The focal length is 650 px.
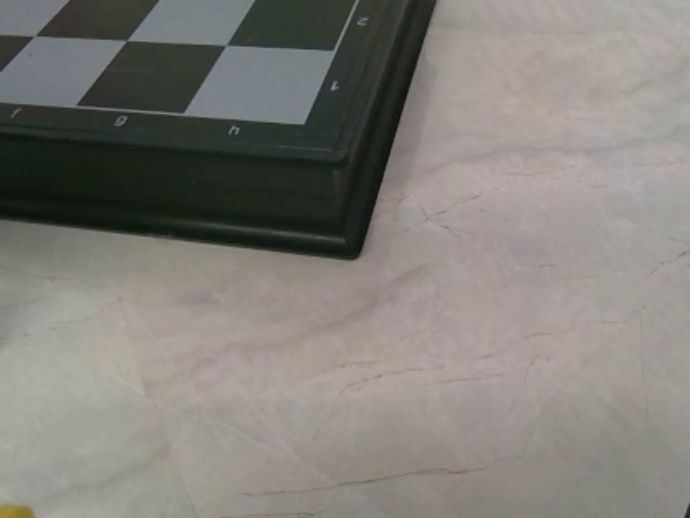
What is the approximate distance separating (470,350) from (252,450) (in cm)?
6.8

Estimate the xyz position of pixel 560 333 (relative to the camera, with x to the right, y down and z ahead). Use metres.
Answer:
(0.063, 0.022, 0.189)

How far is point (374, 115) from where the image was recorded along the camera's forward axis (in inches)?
9.54

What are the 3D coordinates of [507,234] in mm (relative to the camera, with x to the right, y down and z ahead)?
(54, -8, 217)

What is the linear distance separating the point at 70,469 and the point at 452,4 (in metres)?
0.265

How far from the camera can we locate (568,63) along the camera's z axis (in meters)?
0.279

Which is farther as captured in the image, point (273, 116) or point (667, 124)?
point (667, 124)

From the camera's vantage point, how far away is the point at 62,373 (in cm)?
19.6

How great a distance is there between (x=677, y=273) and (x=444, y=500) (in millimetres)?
105

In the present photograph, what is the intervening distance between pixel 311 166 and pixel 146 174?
0.057 metres

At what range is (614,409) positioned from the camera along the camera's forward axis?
0.171 metres

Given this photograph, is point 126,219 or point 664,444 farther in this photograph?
point 126,219

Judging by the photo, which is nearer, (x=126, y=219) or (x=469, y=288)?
(x=469, y=288)

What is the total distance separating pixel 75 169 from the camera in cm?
21.7

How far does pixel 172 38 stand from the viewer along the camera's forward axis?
0.242 metres

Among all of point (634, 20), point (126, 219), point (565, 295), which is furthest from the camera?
point (634, 20)

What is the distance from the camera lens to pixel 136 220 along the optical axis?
22.9 cm

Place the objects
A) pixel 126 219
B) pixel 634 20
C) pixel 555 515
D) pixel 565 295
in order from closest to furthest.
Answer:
pixel 555 515, pixel 565 295, pixel 126 219, pixel 634 20

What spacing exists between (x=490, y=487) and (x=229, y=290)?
102 mm

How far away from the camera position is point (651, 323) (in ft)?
0.618

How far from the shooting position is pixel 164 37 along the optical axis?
0.243 m

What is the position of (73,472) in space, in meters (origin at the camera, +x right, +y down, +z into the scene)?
(-0.074, 0.058, 0.174)

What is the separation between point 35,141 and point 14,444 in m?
0.095
